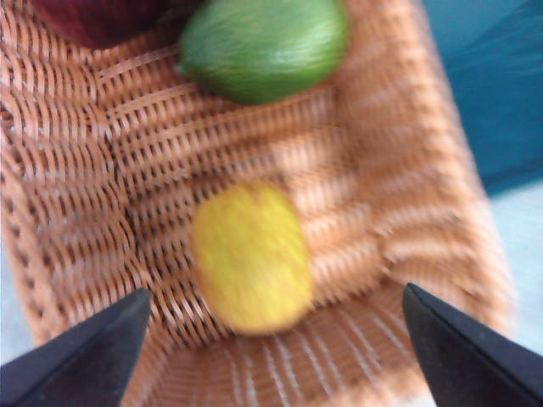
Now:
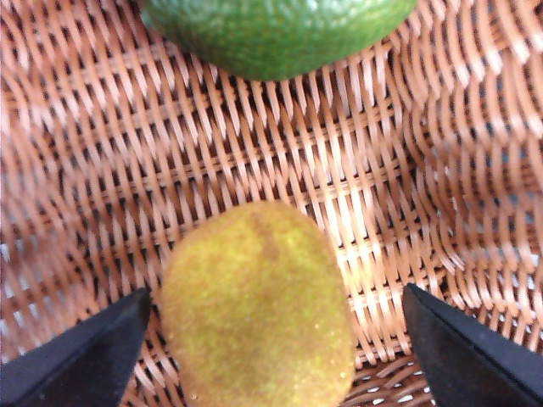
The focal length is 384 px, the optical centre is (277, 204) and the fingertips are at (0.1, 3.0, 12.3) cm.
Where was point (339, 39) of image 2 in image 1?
[298, 80]
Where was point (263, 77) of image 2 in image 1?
[252, 103]
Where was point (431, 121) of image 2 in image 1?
[364, 130]
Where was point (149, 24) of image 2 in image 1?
[182, 71]
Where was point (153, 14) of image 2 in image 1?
[186, 65]
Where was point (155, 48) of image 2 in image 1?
[181, 87]
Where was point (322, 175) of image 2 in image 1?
[294, 170]
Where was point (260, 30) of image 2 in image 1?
[249, 75]
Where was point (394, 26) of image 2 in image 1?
[331, 72]
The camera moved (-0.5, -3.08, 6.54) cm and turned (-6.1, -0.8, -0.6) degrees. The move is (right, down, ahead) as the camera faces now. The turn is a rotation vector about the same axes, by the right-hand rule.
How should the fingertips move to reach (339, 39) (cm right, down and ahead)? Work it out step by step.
Match in image 1: (298, 80)
Lens distortion: small
Without the rotation = (298, 80) rotated by (6.1, 0.8, 0.6) degrees = (306, 33)
Shift in x = 306 - 339 = -33 px
Pixels from centre = 306 - 277 = 29 px
Depth = (focal length · move right - pixels from centre · move ahead) / shift = (384 · (-0.5) - 29 · 6.54) / (-33) = (-192 - 189.66) / (-33) = -381.66 / (-33) = 11.6 cm
Right of the camera = (x - centre x) · depth / focal length = (339 - 277) · 11.6 / 384 = 1.9 cm
Down from the camera = (y - centre y) · depth / focal length = (39 - 204) · 11.6 / 384 = -5.0 cm
From the fingertips = (right, down, depth) - fingertips = (1.9, -5.0, 11.6) - (0.1, 3.0, 12.3) = (1.8, -8.0, -0.7) cm
Between the fingers? no
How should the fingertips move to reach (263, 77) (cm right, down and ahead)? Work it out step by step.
Match in image 1: (252, 103)
Lens distortion: small
Without the rotation = (252, 103) rotated by (6.1, 0.8, 0.6) degrees = (258, 58)
Shift in y = 58 - 77 = -19 px
Pixels from centre = 58 - 204 = -146 px
Depth = (focal length · move down - pixels from centre · move ahead) / shift = (384 · (-3.08) - (-146) · 6.54) / (-19) = (-1182.72 - (-954.84)) / (-19) = -227.88 / (-19) = 12.0 cm
Right of the camera = (x - centre x) · depth / focal length = (263 - 277) · 12.0 / 384 = -0.4 cm
Down from the camera = (y - centre y) · depth / focal length = (77 - 204) · 12.0 / 384 = -4.0 cm
From the fingertips = (right, down, depth) - fingertips = (-0.4, -4.0, 12.0) - (0.1, 3.0, 12.3) = (-0.5, -7.0, -0.3) cm
Between the fingers? no
